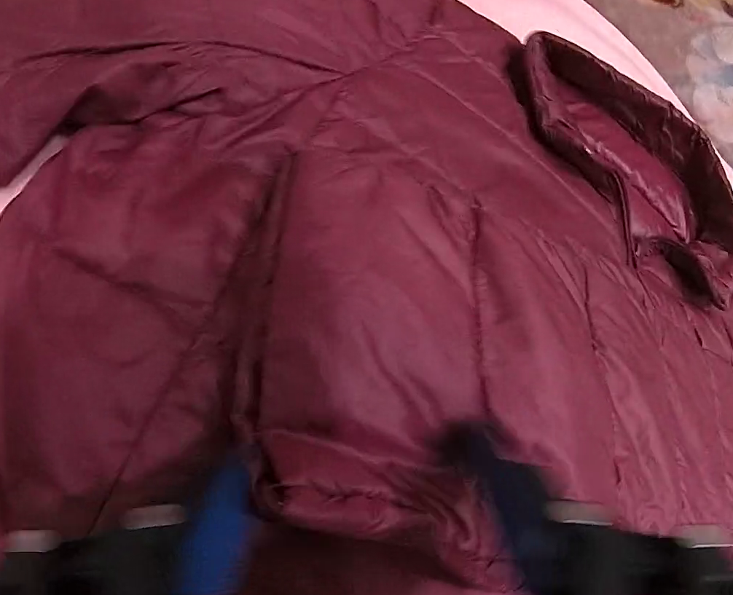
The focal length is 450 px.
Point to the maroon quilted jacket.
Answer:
(381, 245)

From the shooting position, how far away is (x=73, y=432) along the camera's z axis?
9.8 centimetres

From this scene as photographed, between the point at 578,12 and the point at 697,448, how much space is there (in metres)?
0.419

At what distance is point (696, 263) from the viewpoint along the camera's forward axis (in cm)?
24.1

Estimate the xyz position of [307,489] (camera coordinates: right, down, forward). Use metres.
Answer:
(-0.014, 0.044, 0.095)

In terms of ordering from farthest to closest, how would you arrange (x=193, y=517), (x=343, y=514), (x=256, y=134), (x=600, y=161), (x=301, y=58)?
1. (x=600, y=161)
2. (x=301, y=58)
3. (x=256, y=134)
4. (x=343, y=514)
5. (x=193, y=517)

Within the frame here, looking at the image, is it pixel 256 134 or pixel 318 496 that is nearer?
pixel 318 496

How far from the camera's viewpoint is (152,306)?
12.1 cm

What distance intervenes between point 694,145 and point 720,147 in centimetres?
26.7

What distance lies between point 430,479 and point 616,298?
161 millimetres

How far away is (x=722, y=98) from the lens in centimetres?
37.4

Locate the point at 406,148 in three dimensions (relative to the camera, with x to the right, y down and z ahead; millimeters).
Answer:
(17, -65, 187)

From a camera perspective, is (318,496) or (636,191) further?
(636,191)

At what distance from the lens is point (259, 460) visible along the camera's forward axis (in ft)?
0.320

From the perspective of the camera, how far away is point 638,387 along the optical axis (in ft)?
0.602

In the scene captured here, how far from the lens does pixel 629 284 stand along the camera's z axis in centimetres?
22.1

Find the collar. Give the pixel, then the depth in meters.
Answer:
[634,142], 0.293 meters

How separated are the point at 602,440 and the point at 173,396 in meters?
0.159

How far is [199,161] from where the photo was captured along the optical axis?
145mm
